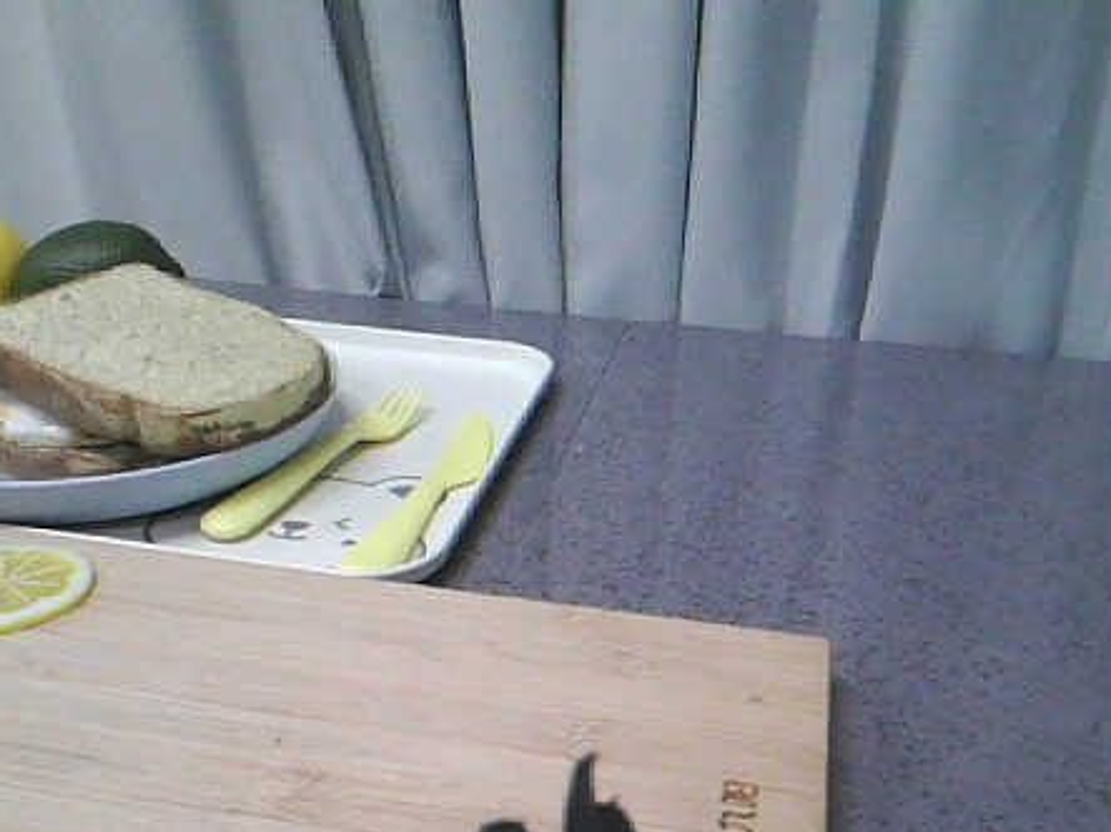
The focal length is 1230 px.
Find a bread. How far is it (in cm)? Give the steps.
Location: (154, 362)
Edges: (0, 306), (302, 416)
Size in pixels = √((302 - 0)² + (416 - 306)²) = 321 px
Real size ≈ 14.3 cm
Distance = focal length · real size / size in pixels = 1230 · 14.3 / 321 = 54.8 cm
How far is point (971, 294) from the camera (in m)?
0.702
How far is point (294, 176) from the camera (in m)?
0.757
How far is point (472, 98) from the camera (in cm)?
71.0
